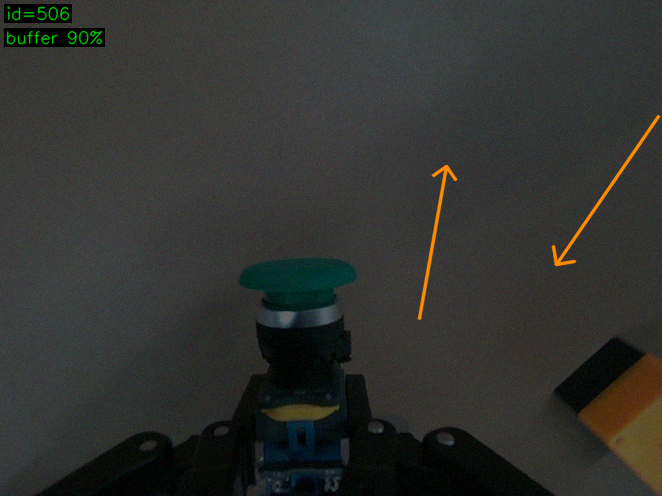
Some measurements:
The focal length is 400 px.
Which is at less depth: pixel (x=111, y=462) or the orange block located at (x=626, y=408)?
pixel (x=111, y=462)

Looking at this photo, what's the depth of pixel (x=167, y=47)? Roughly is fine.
The camera is 26 cm from pixel (x=167, y=47).

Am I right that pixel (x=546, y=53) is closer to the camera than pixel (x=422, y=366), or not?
Yes.

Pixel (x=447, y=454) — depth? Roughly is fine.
It's roughly 10 cm from the lens.

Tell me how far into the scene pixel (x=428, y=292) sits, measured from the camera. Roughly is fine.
31 cm.

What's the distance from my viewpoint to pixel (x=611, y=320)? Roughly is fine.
Approximately 33 cm.

